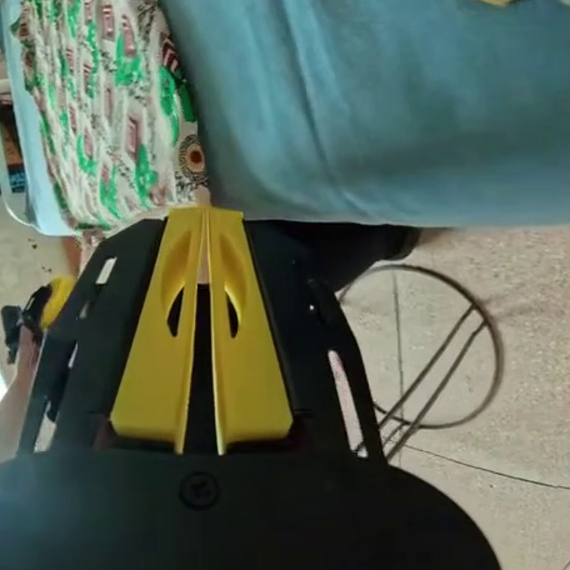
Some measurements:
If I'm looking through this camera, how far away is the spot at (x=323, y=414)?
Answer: 7.0 centimeters
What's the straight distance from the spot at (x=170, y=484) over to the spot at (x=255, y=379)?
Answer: 2.9 centimeters
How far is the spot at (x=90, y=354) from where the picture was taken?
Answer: 6.7 centimeters
